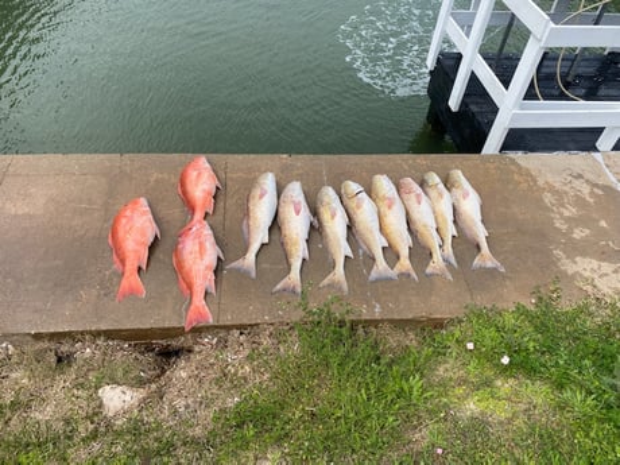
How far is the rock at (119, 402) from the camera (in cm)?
306.1
